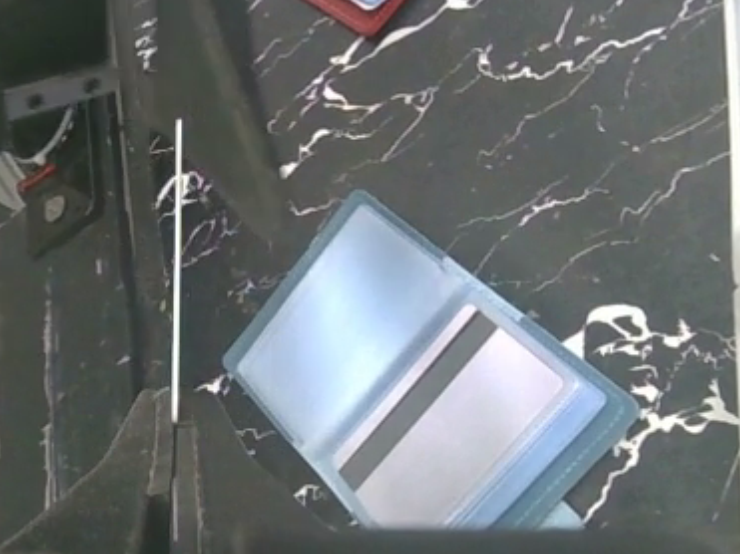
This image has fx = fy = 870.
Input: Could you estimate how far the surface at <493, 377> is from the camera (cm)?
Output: 33.2 centimetres, roughly.
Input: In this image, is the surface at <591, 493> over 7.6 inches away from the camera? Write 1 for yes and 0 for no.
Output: 1
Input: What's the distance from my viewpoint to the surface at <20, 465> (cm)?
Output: Depth: 48.4 centimetres.
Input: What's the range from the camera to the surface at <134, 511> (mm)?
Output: Looks like 86 millimetres.
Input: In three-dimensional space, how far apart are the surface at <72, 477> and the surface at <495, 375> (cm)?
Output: My estimate is 25.9 centimetres.
